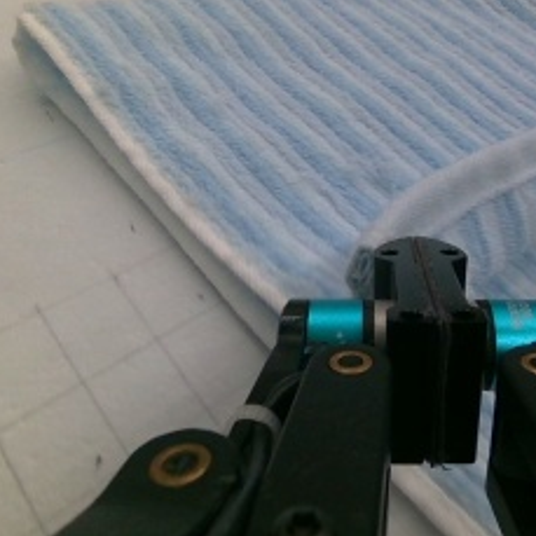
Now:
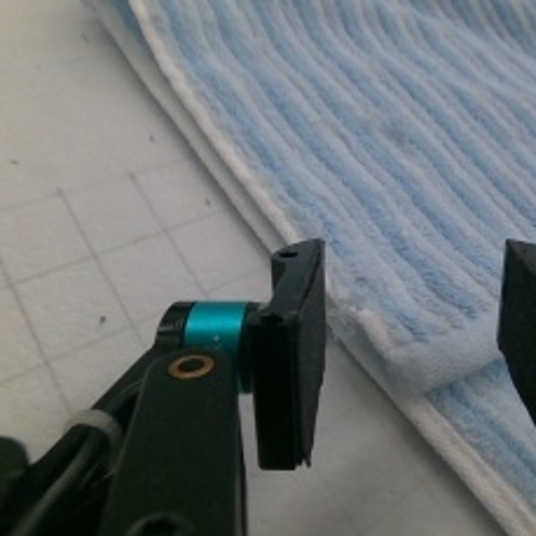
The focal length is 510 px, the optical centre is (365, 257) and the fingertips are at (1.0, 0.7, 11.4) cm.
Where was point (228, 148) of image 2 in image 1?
[203, 227]
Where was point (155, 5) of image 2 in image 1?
[100, 81]
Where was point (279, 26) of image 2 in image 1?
[238, 77]
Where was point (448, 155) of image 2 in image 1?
[438, 193]
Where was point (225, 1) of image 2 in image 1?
[174, 63]
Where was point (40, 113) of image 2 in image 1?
[8, 216]
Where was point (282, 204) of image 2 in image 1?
[273, 279]
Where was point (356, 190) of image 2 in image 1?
[349, 254]
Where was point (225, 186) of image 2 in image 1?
[210, 273]
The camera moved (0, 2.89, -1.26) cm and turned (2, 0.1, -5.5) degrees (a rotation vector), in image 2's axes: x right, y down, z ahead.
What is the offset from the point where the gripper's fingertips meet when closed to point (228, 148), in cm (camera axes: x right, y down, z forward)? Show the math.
In image 1: (203, 227)
Lens distortion: small
With the camera's turn undone = (203, 227) rotated by (-2, -0.1, 5.5) degrees = (205, 229)
Shift in y = 229 − 148 = 81 px
Pixels from centre = 229 − 257 = -28 px
Depth = (focal length × move down − pixels from centre × move ahead) ÷ shift = (510 × 2.89 − (-28) × (-1.26)) ÷ 81 = (1473.9 − 35.28) ÷ 81 = 1438.62 ÷ 81 = 17.8 cm
Right of the camera = (x − centre x) × depth ÷ focal length = (228 − 365) × 17.8 ÷ 510 = -4.8 cm
Down from the camera = (y − centre y) × depth ÷ focal length = (148 − 257) × 17.8 ÷ 510 = -3.8 cm
From the fingertips = (right, down, depth) − fingertips = (-4.8, -3.8, 17.8) − (1.0, 0.7, 11.4) = (-5.8, -4.5, 6.4) cm
Between the fingers? no
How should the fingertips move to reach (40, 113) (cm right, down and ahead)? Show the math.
In image 1: (8, 216)
Lens distortion: small
With the camera's turn undone = (8, 216) rotated by (-2, -0.1, 5.5) degrees = (13, 200)
Shift in y = 200 − 113 = 87 px
Pixels from centre = 200 − 257 = -57 px
Depth = (focal length × move down − pixels from centre × move ahead) ÷ shift = (510 × 2.89 − (-57) × (-1.26)) ÷ 87 = (1473.9 − 71.82) ÷ 87 = 1402.08 ÷ 87 = 16.1 cm
Right of the camera ≈ -10.4 cm
Down from the camera ≈ -4.6 cm
From the fingertips = (right, down, depth) − fingertips = (-10.4, -4.6, 16.1) − (1.0, 0.7, 11.4) = (-11.4, -5.3, 4.7) cm
Between the fingers? no
